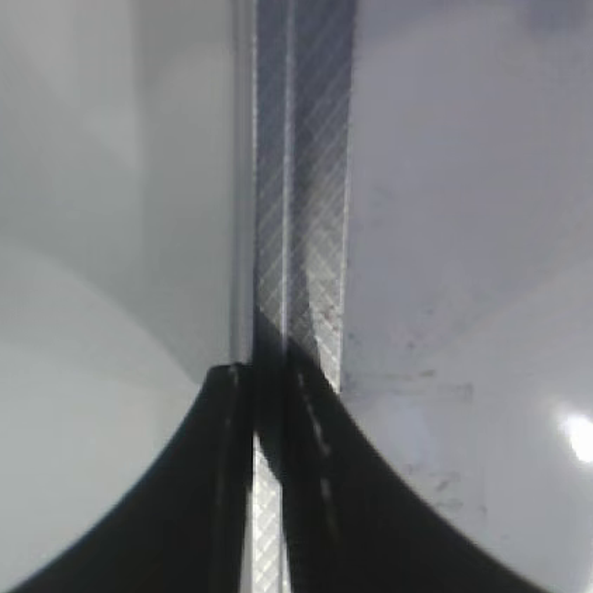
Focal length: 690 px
Q: how far forward along the gripper's pointing direction is the grey frame rail near (x=302, y=145) relative to the finger tips
No need to be exact. Answer in a sentence.
A: The along-axis distance from the fingertips to the grey frame rail near (x=302, y=145) works out to 2 cm.
Q: With a tolerance of 3 cm, is the gripper pointed at the grey frame rail near (x=302, y=145)?
A: No.
